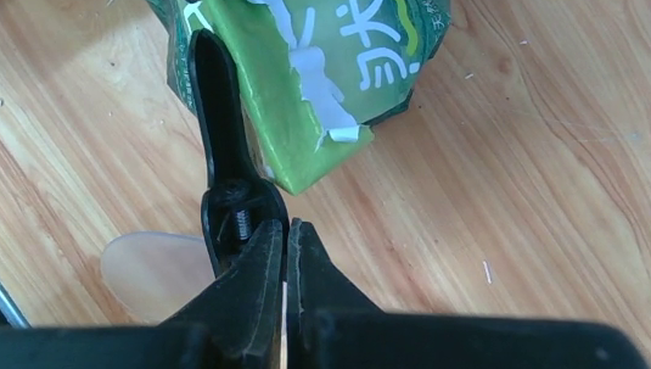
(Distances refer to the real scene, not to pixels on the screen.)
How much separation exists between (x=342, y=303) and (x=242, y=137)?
2.80 inches

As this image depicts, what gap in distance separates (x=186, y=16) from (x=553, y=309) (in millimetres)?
290

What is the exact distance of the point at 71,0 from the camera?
12.74 inches

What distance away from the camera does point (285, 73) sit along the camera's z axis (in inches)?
5.61

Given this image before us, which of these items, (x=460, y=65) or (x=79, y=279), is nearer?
(x=460, y=65)

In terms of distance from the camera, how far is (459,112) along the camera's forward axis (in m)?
0.316

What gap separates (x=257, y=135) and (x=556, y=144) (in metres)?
0.233

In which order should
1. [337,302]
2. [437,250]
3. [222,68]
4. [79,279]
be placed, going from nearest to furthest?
[337,302] → [222,68] → [437,250] → [79,279]

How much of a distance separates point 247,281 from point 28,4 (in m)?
0.322

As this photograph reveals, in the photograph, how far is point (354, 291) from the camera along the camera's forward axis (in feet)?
0.318

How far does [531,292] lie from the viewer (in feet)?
1.091

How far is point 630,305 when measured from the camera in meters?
0.328

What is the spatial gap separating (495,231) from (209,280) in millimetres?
186

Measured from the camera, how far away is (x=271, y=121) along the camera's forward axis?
137 millimetres

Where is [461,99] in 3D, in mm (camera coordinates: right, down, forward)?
(80, -50, 315)

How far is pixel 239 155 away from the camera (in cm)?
14.6

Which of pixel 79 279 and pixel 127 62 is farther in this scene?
pixel 79 279

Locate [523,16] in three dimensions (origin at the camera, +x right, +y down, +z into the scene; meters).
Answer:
(0.112, -0.095, 0.303)

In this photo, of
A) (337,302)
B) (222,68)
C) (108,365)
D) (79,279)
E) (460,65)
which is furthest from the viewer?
(79,279)

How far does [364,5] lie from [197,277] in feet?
0.786

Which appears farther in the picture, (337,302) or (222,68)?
(222,68)

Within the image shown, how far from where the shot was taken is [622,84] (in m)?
0.306

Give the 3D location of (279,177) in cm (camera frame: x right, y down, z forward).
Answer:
(-1.3, -0.2, 14.0)
